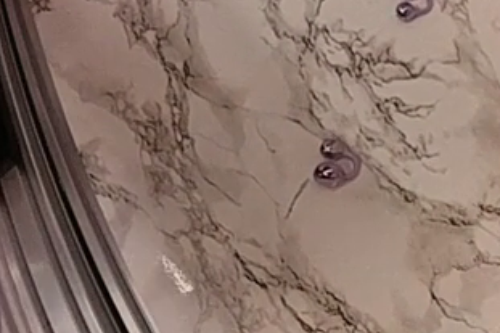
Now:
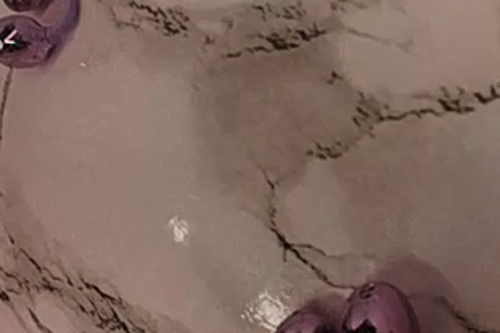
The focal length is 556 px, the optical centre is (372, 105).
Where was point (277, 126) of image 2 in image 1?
[443, 252]
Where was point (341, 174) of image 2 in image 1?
[463, 277]
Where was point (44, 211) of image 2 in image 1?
[311, 253]
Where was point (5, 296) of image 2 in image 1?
[264, 286]
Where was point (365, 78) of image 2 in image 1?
[482, 245]
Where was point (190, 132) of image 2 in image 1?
[405, 243]
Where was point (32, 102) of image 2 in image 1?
[319, 201]
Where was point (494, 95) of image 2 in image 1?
out of view
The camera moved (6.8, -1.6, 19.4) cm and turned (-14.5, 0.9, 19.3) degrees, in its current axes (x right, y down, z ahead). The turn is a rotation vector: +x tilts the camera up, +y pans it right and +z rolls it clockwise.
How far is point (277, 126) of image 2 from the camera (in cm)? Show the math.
In image 1: (443, 252)
Lens distortion: small
Without the rotation = (443, 252) rotated by (14.5, -0.9, -19.3) degrees = (453, 81)
Shift in x = 453 − 277 = 176 px
Pixels from centre = 453 − 372 = 81 px
Depth = (focal length × move right − pixels from centre × move ahead) / shift = (556 × 6.8 − 81 × 19.4) / 176 = (3780.8 − 1571.4) / 176 = 2209.4 / 176 = 12.6 cm
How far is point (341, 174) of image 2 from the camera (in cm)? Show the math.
In image 1: (463, 277)
Lens distortion: too large to triangulate
Depth ≈ 11.5 cm
